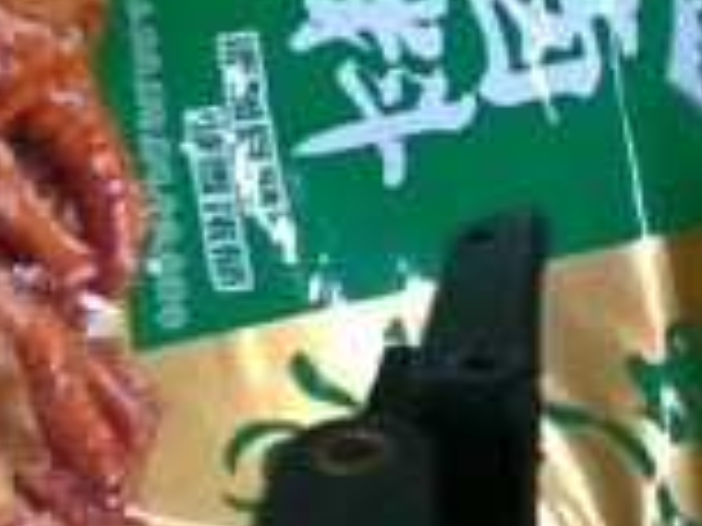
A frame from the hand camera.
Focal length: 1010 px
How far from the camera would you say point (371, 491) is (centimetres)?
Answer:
6.8 centimetres.
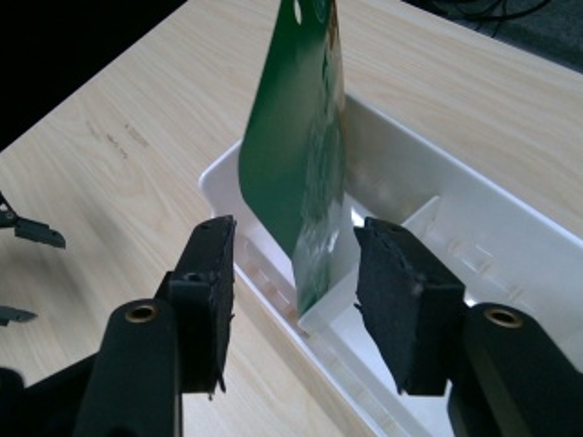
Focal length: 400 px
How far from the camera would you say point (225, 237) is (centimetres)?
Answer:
9.0 centimetres.
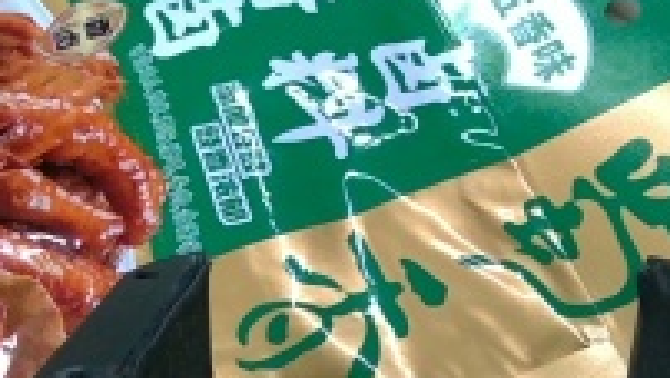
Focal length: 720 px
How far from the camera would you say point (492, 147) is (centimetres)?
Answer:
15.9 centimetres.
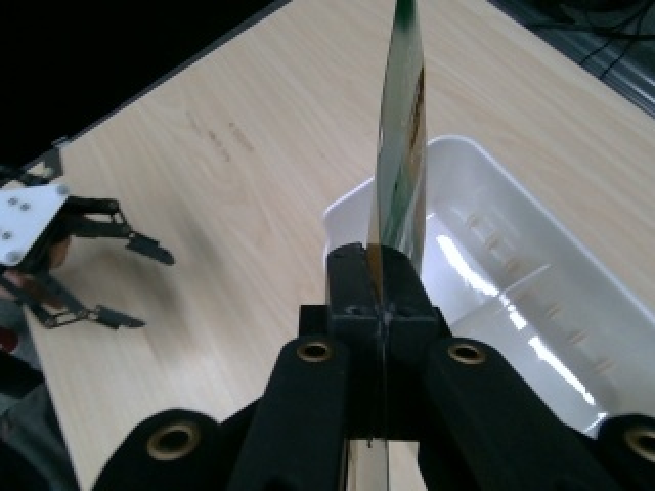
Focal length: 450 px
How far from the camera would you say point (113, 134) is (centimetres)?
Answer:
52.2 centimetres.
